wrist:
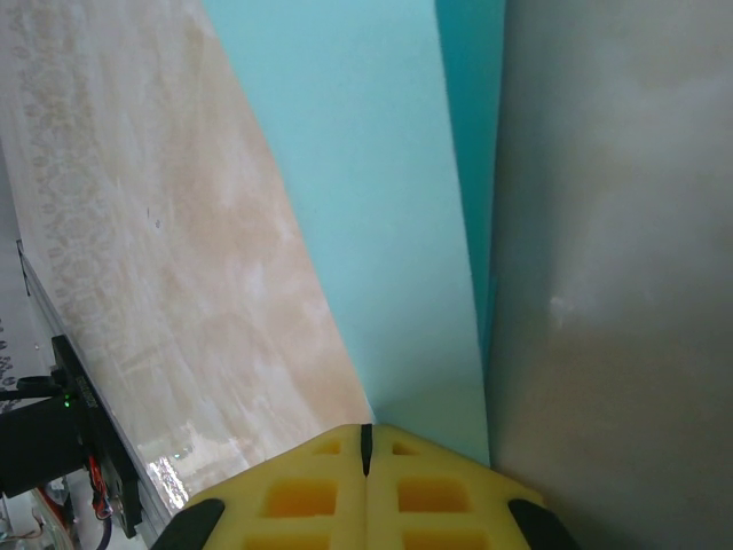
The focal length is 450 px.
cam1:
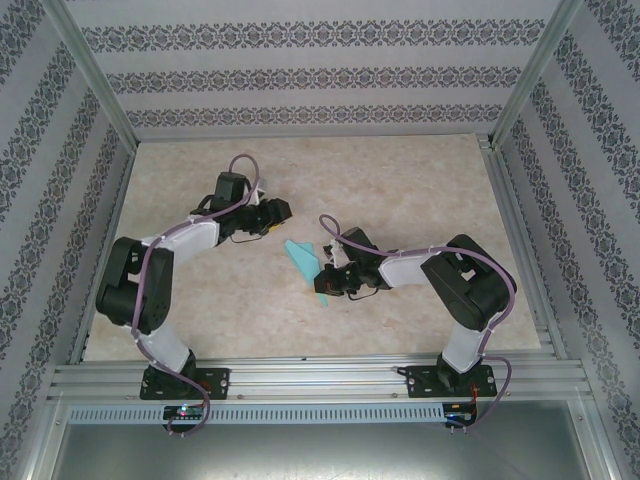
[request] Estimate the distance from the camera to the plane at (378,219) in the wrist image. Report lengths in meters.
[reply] It's roughly 0.072 m from the lens.
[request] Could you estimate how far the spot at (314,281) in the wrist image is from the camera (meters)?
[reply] I'd say 0.101 m.
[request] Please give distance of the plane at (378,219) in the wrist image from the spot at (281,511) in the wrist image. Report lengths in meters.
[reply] Straight line: 0.048 m.
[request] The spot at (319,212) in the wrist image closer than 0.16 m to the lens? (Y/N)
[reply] Y
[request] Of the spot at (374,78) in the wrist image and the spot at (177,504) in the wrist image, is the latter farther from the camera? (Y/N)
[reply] Y
